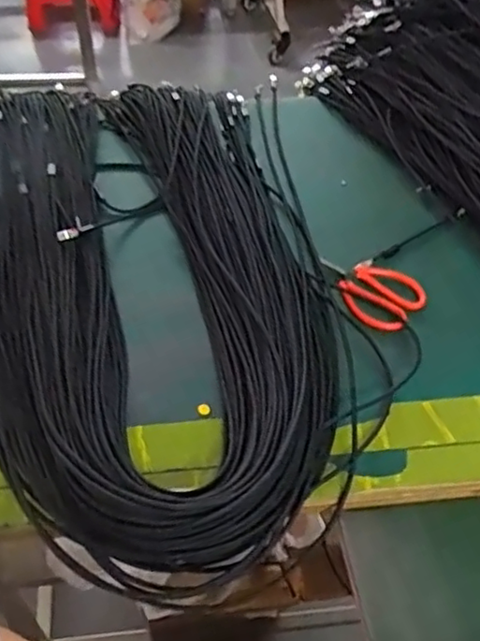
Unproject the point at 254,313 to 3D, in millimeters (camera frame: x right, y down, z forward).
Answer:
(14, -6, 608)

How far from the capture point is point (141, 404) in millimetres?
558

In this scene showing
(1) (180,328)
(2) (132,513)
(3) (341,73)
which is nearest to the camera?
(2) (132,513)

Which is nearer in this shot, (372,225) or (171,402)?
(171,402)

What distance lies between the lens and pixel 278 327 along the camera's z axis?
0.60 m

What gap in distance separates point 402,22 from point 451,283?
397 mm

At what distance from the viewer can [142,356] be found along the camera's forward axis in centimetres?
58.6

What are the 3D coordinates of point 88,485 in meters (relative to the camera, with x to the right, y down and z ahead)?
(-0.110, 0.119, 0.459)

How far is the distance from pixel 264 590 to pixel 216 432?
20.91 inches

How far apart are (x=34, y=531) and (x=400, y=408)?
0.33 meters

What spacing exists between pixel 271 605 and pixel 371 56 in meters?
0.80

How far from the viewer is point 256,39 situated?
267.3 cm

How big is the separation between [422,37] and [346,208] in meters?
0.26

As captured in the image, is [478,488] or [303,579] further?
[303,579]

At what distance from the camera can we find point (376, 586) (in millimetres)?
479

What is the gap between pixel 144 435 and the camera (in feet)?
1.78

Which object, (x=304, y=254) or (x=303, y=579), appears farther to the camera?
(x=303, y=579)

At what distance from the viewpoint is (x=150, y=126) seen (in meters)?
0.81

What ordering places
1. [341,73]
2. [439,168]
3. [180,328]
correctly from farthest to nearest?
[341,73], [439,168], [180,328]

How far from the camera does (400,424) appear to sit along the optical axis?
559 mm

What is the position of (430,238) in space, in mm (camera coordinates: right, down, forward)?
(208, -89, 729)

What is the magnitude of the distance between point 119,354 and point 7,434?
12.1 centimetres

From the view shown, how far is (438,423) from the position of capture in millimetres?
564
